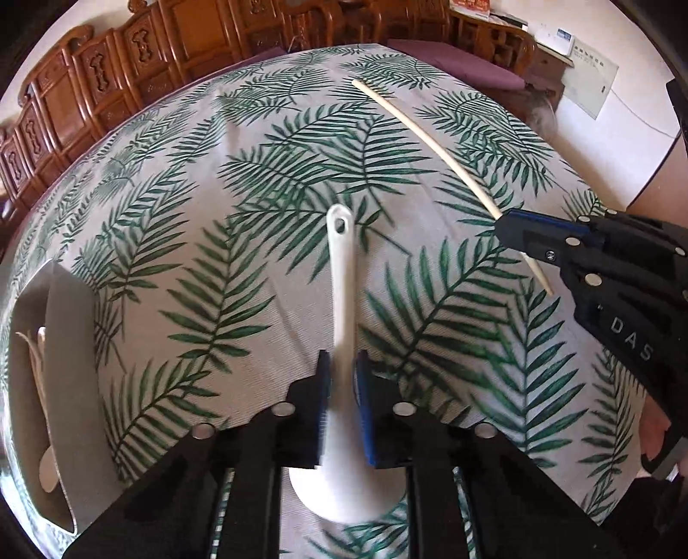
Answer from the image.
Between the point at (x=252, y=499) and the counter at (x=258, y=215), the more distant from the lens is the counter at (x=258, y=215).
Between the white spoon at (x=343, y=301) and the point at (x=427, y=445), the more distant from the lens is the white spoon at (x=343, y=301).
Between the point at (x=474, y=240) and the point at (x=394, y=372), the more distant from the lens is the point at (x=474, y=240).
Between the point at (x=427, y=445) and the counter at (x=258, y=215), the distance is 168mm.
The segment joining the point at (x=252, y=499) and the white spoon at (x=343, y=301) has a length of 108mm.
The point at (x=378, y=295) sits 144mm from the camera.
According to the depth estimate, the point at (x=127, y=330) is 140mm from the camera.
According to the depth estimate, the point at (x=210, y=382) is 127mm from the camera.
